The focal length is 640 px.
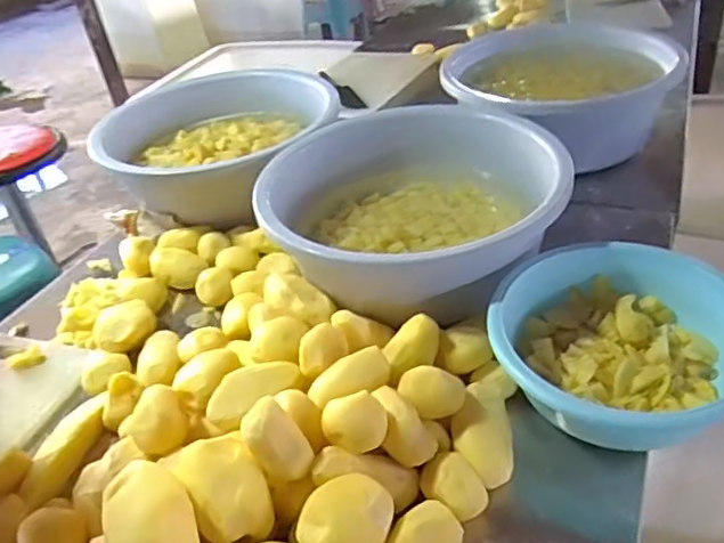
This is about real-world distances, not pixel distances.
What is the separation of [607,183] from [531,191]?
24.3cm

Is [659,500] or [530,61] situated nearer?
[659,500]

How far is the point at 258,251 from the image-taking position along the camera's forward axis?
98.7 centimetres

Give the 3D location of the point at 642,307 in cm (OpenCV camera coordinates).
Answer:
(34.1, 4.4, 76.5)

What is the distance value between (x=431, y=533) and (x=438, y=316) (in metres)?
0.30

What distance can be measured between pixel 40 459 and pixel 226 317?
26.4 centimetres

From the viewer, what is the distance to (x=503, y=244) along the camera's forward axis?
2.483 feet

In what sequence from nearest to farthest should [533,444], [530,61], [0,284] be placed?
[533,444]
[530,61]
[0,284]

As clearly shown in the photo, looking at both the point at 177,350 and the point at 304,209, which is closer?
the point at 177,350

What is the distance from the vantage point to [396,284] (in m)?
0.78

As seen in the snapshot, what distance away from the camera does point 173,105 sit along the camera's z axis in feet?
4.01

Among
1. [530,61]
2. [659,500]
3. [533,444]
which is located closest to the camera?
[533,444]

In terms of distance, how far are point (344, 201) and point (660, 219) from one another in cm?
50.6

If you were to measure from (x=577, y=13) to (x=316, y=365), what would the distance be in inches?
62.27

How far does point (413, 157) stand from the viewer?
1024 mm

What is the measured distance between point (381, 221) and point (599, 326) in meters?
0.36

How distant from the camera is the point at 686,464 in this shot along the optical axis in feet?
3.40

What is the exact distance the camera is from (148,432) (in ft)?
2.12

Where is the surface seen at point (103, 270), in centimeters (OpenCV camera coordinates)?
(-41.7, -0.1, 105.4)

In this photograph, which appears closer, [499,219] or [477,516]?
[477,516]

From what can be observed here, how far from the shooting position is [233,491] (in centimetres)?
55.6

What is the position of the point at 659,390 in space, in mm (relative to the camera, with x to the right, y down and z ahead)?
(316, 126, 666)

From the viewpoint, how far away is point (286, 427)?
1.924ft
